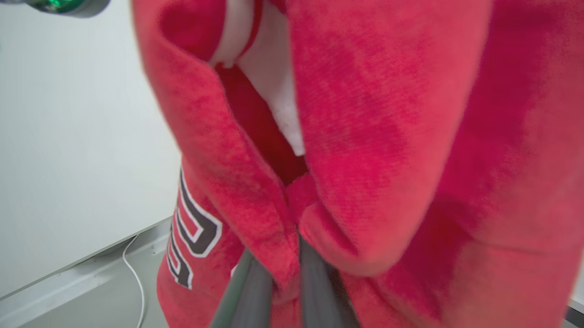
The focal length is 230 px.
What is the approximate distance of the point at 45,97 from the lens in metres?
0.380

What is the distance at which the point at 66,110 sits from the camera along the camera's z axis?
403 mm

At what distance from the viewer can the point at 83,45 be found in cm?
38.4

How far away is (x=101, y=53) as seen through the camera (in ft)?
1.318

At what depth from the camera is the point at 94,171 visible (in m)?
0.460

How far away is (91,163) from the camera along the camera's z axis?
45.4 cm

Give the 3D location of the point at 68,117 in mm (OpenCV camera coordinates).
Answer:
(-421, -122, 408)

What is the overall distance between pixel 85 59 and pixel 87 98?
69mm

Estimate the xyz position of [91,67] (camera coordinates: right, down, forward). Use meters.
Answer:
(-0.372, -0.214, 0.403)

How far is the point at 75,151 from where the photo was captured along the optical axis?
0.431 m

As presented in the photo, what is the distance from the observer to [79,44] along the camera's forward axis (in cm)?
37.9

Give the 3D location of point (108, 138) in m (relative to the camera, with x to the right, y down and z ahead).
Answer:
(-0.376, -0.090, 0.455)

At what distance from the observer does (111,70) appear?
41.8 cm
